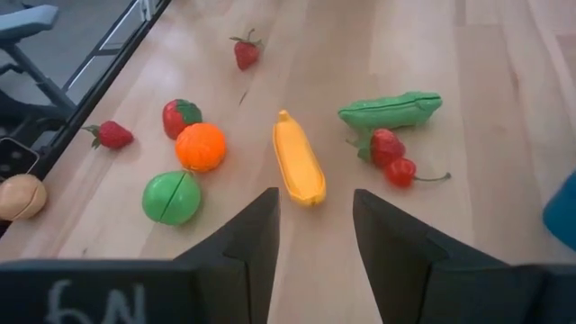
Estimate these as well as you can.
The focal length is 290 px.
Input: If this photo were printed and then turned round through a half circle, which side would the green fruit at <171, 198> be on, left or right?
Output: right
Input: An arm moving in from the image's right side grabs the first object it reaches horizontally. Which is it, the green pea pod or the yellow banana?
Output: the green pea pod
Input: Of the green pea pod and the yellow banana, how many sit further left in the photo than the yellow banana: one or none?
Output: none
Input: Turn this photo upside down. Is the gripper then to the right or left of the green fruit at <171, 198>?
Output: left
